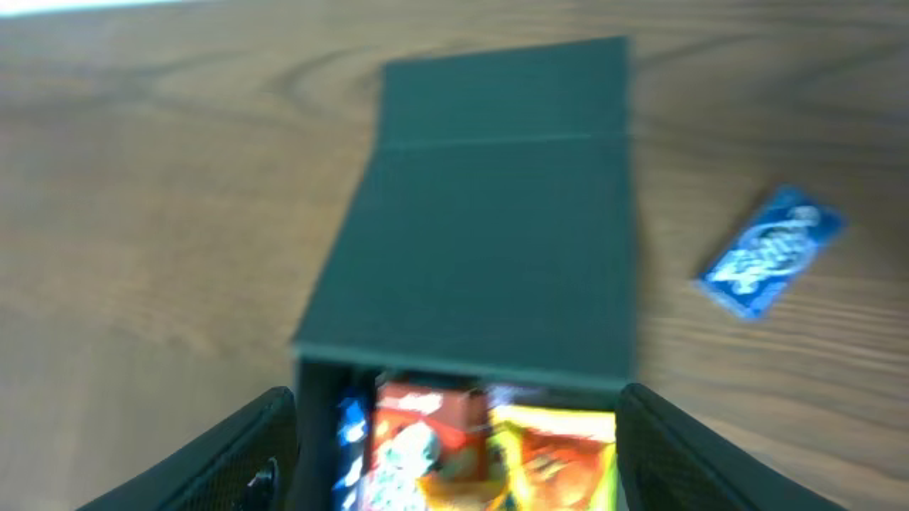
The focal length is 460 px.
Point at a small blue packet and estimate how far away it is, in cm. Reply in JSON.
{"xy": [793, 227], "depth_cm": 26.7}
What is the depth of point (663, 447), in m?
0.075
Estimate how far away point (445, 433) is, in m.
0.286
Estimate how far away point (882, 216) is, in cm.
27.4
